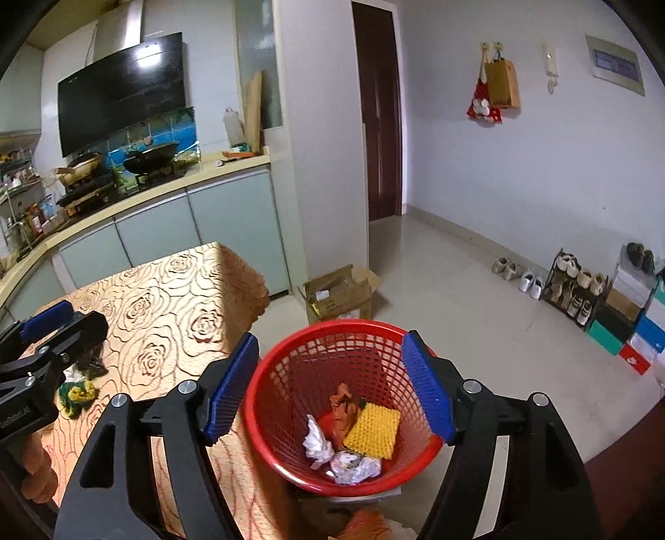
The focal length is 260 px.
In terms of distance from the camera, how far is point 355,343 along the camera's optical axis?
12.41 inches

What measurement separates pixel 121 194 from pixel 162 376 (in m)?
1.189

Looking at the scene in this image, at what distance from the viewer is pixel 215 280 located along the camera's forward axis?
1.314 feet

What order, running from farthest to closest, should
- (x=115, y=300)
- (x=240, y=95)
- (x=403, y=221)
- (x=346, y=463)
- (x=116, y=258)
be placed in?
(x=403, y=221), (x=240, y=95), (x=116, y=258), (x=115, y=300), (x=346, y=463)

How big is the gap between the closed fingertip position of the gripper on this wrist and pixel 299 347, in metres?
0.178

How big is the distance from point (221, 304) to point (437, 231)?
6.566 ft

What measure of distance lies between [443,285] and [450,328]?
0.346 meters

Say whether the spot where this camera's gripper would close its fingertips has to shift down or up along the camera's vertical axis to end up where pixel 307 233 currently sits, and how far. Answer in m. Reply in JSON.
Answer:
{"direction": "up", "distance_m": 0.192}

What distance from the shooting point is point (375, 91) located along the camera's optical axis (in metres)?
1.679

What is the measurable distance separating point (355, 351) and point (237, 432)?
0.180m

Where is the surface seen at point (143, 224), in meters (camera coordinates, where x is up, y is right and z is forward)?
(0.207, -0.799, 0.863)

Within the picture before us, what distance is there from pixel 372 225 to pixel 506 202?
1.146 m

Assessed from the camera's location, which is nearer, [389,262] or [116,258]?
[116,258]

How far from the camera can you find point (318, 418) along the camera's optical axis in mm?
357

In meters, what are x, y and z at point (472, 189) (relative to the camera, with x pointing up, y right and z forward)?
(0.629, 1.066, 1.645)

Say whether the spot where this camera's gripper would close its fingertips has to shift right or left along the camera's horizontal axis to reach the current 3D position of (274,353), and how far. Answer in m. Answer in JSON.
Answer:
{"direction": "left", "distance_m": 0.064}

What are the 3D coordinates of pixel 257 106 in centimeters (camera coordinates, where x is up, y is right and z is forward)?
(71.7, -31.8, 90.7)

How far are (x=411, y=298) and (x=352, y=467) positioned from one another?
1.152 m

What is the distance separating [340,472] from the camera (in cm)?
26.1

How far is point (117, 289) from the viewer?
1.331 ft

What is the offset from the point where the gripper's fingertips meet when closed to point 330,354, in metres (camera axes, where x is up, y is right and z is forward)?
(-0.069, -0.002, 0.189)

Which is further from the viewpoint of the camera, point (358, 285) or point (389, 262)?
point (389, 262)

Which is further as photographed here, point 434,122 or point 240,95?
point 434,122

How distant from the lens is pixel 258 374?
9.72 inches

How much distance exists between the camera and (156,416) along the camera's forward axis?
59 millimetres

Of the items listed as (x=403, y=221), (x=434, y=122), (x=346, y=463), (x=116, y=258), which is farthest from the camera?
(x=403, y=221)

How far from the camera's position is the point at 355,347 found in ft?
1.041
